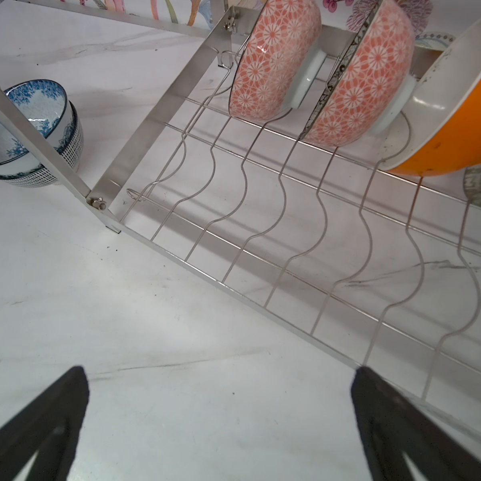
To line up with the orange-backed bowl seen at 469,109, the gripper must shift right.
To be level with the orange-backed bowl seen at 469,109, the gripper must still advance 12.0cm.
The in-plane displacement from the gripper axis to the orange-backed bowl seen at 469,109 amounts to 15.5cm right and 7.6cm up.
